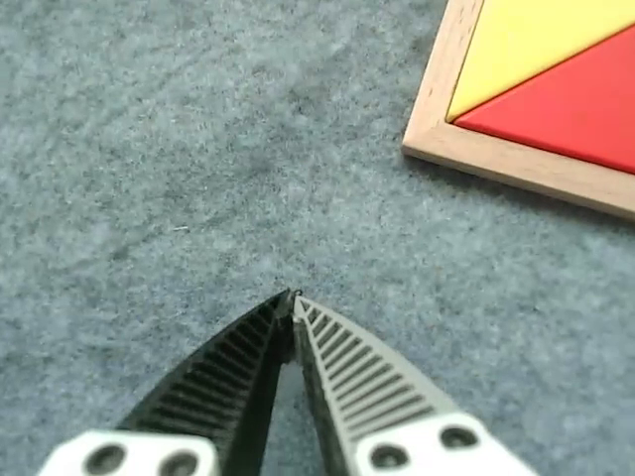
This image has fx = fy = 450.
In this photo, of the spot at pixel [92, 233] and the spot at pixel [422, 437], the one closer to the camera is the spot at pixel [422, 437].
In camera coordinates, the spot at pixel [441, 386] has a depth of 12.3 cm.
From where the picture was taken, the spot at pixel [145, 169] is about 14.0 cm away.
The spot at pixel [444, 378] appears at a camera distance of 12.4 cm.
